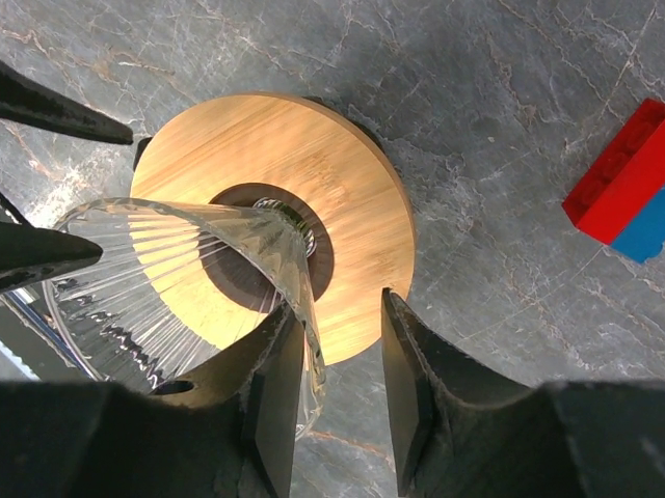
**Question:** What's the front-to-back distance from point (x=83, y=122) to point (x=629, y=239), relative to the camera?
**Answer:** 103 mm

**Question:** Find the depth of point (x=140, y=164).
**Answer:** 176 mm

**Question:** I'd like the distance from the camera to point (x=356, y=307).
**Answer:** 181 mm

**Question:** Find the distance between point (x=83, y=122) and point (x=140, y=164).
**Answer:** 74 mm

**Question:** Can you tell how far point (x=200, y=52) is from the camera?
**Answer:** 250 mm

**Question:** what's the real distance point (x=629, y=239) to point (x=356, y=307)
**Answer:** 136 mm

